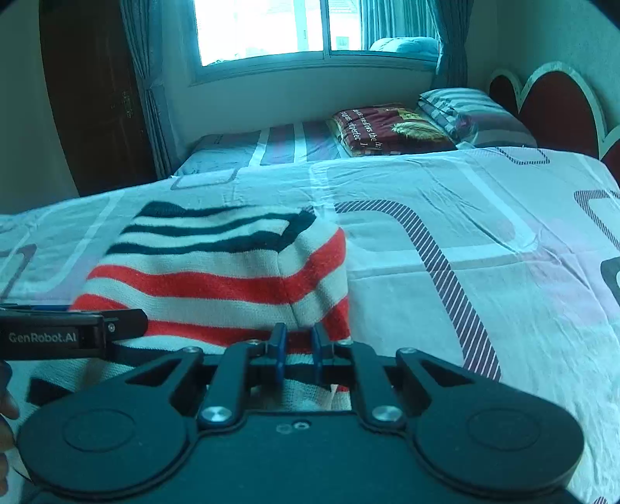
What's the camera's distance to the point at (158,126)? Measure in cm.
146.5 cm, roughly.
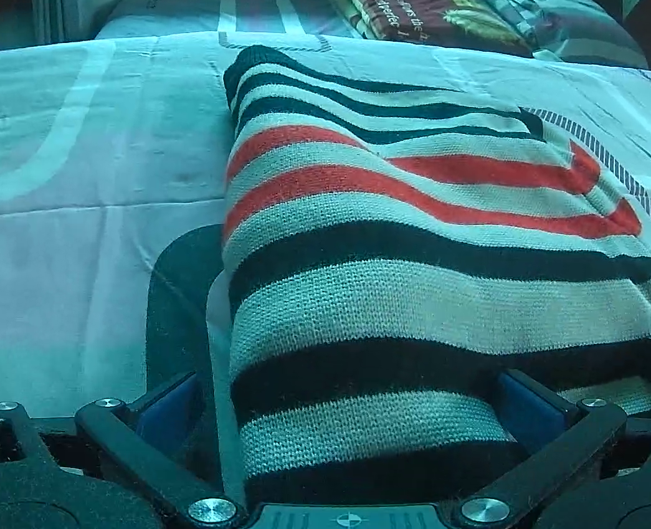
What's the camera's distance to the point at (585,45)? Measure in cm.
117.0 cm, roughly.
